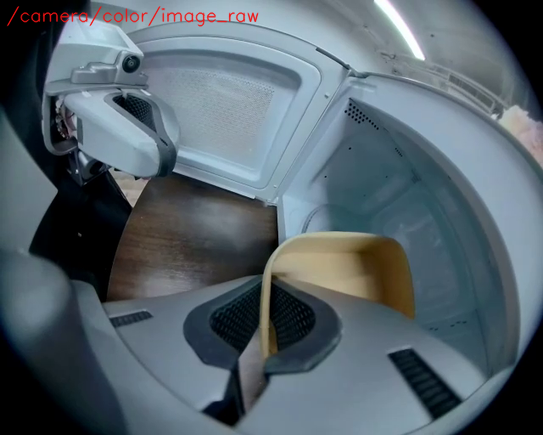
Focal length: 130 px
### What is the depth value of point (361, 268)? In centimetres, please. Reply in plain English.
The distance between the lens and point (361, 268) is 13.4 centimetres.

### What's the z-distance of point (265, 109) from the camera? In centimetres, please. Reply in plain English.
Along the camera's viewing axis, point (265, 109) is 13.6 centimetres out.

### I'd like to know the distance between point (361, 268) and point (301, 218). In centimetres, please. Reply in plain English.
Point (361, 268) and point (301, 218) sit about 12.1 centimetres from each other.

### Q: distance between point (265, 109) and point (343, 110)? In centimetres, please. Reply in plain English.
The actual distance between point (265, 109) and point (343, 110) is close to 9.5 centimetres.

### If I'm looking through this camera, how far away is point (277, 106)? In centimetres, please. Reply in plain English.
The distance between the lens and point (277, 106) is 13.1 centimetres.

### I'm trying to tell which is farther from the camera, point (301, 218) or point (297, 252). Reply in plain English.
Given point (301, 218) and point (297, 252), the farther one from the lens is point (301, 218).

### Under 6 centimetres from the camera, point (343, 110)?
no

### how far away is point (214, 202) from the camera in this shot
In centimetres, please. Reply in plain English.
From the viewpoint of this photo, point (214, 202) is 22.2 centimetres away.

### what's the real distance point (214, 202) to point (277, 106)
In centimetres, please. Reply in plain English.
As the crow flies, point (214, 202) to point (277, 106) is 18.2 centimetres.

